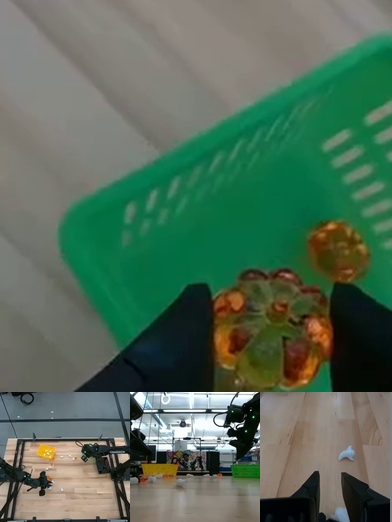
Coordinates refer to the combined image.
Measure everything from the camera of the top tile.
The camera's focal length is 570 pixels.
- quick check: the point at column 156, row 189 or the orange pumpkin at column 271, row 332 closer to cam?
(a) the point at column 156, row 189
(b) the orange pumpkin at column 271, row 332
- b
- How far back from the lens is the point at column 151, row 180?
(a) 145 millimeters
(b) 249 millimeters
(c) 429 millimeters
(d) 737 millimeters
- a
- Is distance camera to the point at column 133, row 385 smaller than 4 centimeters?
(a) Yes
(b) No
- b
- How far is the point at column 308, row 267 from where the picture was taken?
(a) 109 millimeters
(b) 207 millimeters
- b
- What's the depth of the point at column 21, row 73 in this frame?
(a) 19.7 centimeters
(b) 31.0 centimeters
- a
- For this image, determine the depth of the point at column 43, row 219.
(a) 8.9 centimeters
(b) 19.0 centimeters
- b
